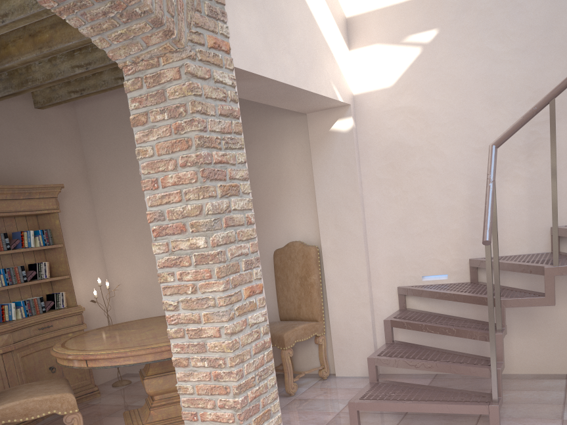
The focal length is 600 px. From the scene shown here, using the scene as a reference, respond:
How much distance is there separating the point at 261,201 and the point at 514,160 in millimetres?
2138

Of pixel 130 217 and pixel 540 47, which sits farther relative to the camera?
pixel 130 217

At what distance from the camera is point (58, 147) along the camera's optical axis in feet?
20.0

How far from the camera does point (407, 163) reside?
4929 mm

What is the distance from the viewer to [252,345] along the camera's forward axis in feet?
10.5

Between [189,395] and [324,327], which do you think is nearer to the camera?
[189,395]

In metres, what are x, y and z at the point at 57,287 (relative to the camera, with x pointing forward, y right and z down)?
(5.61, -2.12, 0.69)

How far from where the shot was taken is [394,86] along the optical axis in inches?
195

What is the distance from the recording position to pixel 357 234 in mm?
5033

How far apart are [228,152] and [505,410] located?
96.0 inches

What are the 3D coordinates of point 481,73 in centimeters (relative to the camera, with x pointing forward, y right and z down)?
(467, 144, -98)

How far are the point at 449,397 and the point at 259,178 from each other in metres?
2.71

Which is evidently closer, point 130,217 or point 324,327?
point 324,327

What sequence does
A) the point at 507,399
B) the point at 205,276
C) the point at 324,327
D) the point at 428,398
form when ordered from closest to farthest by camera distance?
the point at 205,276, the point at 428,398, the point at 507,399, the point at 324,327

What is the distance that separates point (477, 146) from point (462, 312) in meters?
1.27

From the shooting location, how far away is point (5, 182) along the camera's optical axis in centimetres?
548

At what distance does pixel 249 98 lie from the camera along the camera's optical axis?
430 centimetres

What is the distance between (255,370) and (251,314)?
12.1 inches

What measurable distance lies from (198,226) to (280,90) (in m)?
1.47

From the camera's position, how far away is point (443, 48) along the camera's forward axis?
4790mm

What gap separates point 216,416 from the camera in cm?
306

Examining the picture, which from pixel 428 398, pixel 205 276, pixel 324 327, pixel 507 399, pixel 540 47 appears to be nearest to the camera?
pixel 205 276

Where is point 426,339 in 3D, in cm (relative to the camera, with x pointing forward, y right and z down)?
(489, 120, 104)
